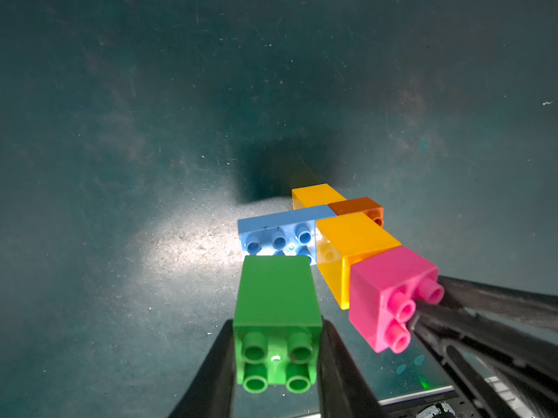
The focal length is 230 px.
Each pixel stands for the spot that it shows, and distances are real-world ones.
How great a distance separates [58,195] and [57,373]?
162 mm

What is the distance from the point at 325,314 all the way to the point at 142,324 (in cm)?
17.4

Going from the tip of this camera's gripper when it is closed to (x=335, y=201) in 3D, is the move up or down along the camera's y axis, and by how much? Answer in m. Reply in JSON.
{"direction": "up", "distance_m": 0.054}

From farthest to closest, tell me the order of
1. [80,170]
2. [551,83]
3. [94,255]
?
1. [551,83]
2. [94,255]
3. [80,170]

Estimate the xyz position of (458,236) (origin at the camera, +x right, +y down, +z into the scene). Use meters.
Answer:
(0.187, 0.027, 0.248)

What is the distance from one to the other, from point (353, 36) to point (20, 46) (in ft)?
0.673

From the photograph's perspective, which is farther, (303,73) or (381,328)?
(303,73)

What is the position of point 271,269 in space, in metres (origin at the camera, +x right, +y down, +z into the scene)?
(-0.003, 0.025, 0.104)

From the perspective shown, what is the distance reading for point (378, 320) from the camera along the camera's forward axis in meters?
0.100

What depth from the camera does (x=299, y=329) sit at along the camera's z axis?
3.28 inches

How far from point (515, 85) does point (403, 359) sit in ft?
0.987

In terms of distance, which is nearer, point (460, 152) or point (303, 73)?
point (303, 73)

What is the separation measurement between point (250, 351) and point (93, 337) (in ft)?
0.663

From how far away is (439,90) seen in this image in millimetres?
189

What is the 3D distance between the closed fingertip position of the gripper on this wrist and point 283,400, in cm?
25.3

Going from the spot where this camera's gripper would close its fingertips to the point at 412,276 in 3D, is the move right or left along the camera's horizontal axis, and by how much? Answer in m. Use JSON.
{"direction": "right", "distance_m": 0.057}

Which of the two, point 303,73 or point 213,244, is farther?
point 213,244

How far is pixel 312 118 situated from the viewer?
176 millimetres

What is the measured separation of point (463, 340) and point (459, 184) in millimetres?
174

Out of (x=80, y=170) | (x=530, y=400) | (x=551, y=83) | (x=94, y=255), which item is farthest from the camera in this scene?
(x=551, y=83)

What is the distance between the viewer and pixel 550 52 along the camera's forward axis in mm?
196

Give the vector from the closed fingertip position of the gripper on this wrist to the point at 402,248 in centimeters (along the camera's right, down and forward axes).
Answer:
(6.1, -3.0, 2.0)

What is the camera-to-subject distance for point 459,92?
192 mm

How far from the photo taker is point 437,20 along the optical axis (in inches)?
6.69

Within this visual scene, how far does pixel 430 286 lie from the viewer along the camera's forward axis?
10.3 centimetres

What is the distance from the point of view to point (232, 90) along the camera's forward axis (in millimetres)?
159

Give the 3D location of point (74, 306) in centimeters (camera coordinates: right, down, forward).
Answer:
(-16.7, 7.4, 19.1)
